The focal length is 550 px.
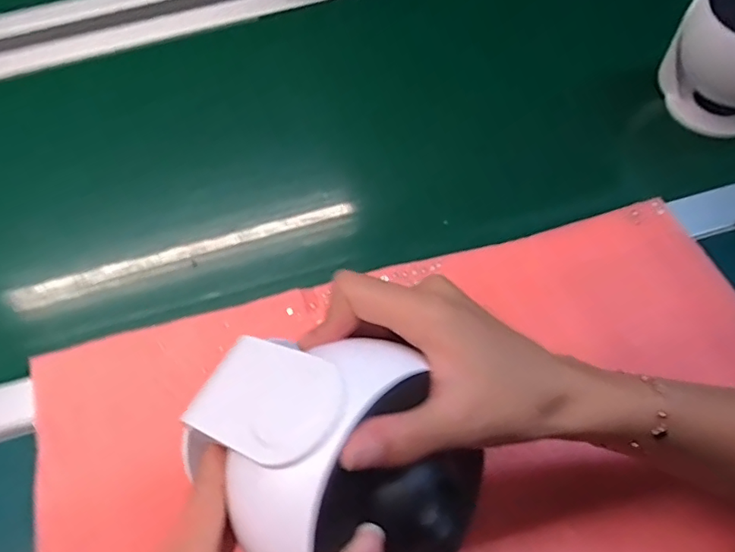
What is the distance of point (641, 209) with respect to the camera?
471 millimetres

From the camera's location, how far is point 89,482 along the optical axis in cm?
36.3

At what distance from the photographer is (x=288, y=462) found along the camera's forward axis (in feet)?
0.63

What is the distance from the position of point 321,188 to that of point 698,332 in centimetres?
71.5

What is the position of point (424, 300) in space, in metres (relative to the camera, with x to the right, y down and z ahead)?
(0.023, 0.011, 0.229)

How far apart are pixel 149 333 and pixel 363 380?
0.29m

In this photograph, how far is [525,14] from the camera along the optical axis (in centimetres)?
69.9

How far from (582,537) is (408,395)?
0.657ft

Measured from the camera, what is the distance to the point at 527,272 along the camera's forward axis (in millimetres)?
450

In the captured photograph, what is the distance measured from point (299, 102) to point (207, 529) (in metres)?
0.82

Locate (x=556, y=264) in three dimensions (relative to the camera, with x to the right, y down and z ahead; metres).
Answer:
(0.149, -0.008, 0.444)

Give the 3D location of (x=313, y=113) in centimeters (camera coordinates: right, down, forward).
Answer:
(-9.1, -26.9, 93.8)

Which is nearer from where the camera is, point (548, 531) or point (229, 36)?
point (548, 531)

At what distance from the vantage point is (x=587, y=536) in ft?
1.08

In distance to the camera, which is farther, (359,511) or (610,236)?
(610,236)

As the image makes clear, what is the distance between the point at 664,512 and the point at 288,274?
0.34 metres

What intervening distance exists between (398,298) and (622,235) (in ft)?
0.92

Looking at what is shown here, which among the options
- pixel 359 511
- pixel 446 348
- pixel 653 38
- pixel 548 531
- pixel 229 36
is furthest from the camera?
pixel 229 36

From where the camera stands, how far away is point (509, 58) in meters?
0.76

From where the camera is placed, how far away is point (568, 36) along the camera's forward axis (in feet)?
2.23

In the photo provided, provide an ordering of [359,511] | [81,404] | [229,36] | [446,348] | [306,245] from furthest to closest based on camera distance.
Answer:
1. [229,36]
2. [306,245]
3. [81,404]
4. [446,348]
5. [359,511]

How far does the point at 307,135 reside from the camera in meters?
0.96

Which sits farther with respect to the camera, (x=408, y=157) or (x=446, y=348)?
(x=408, y=157)
